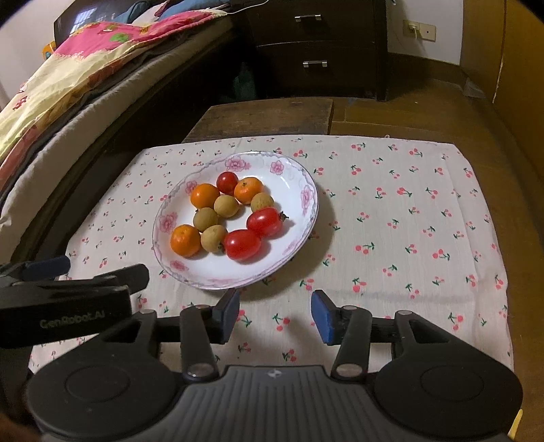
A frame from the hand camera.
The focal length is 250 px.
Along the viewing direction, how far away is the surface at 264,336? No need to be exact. About 21 centimetres
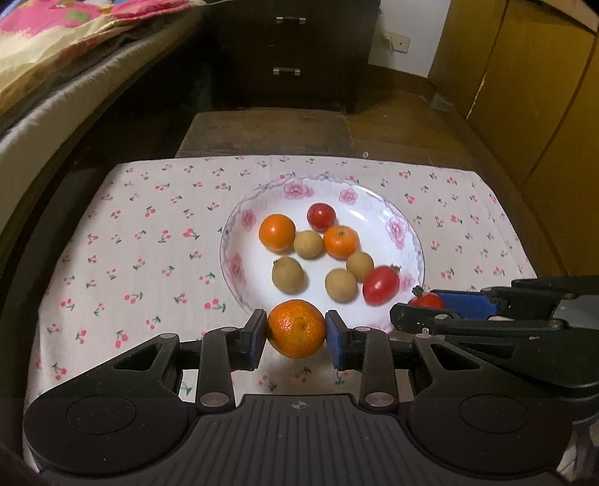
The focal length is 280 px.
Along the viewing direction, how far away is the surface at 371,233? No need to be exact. About 29 centimetres
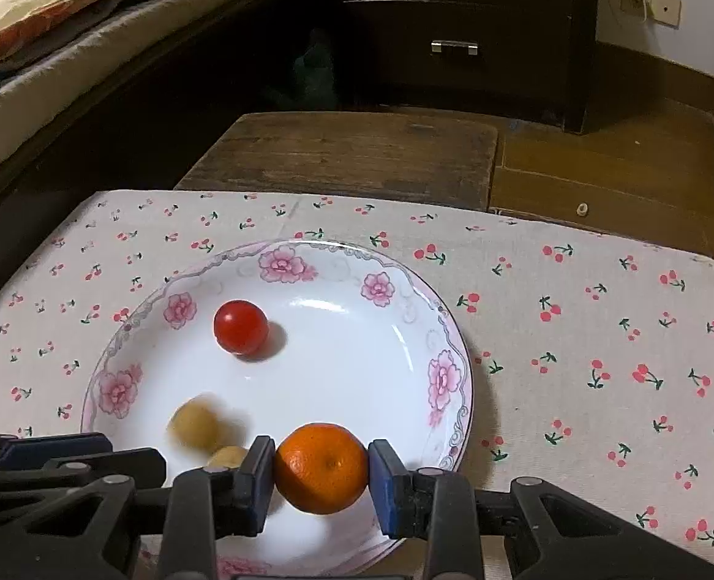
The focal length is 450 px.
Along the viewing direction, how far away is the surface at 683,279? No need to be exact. About 24 centimetres
